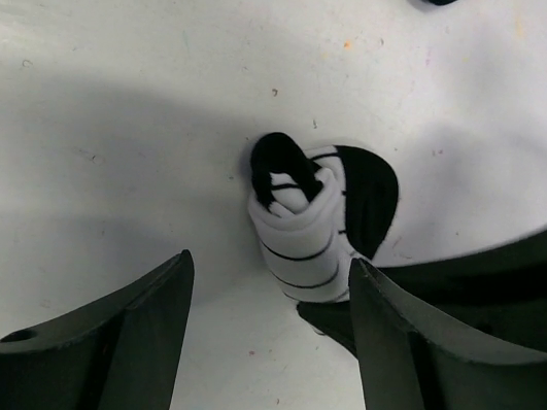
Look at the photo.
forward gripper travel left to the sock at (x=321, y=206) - 2.2 cm.
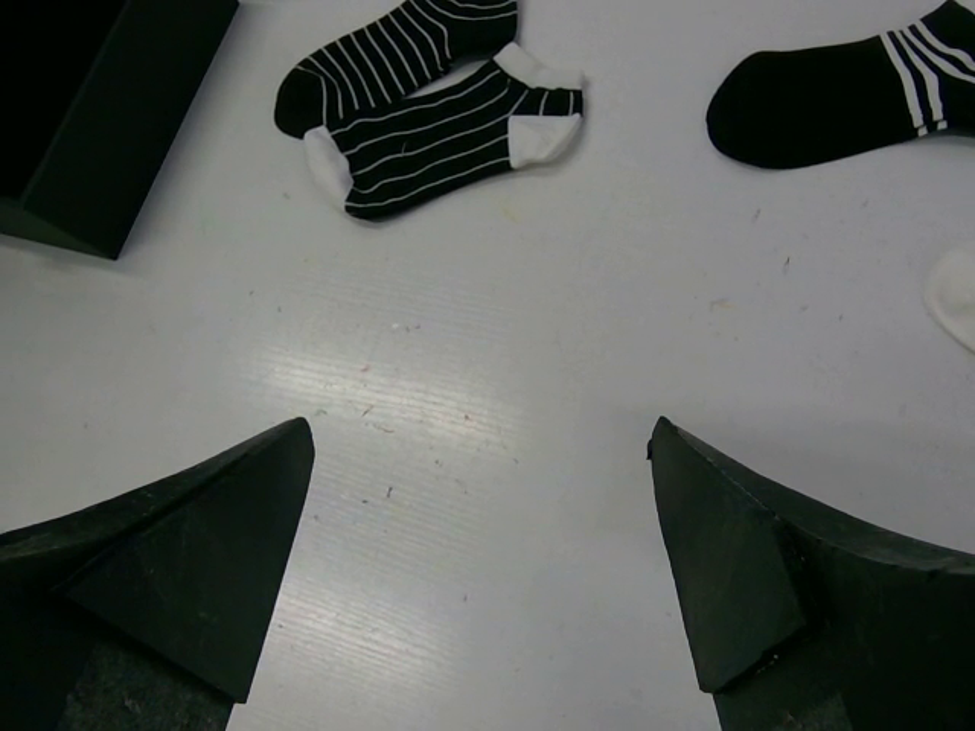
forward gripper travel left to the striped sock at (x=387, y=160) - 28.4 cm.
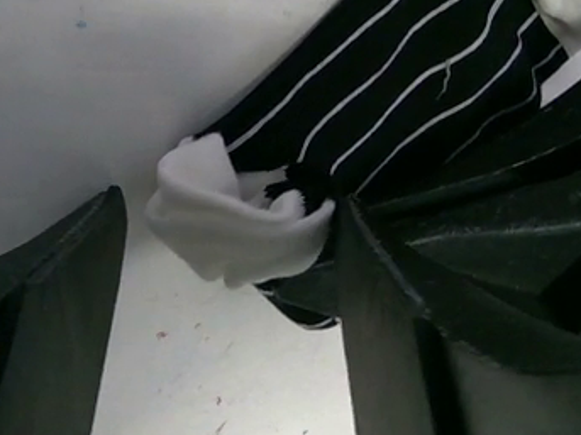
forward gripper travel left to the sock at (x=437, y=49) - 4.9 cm.
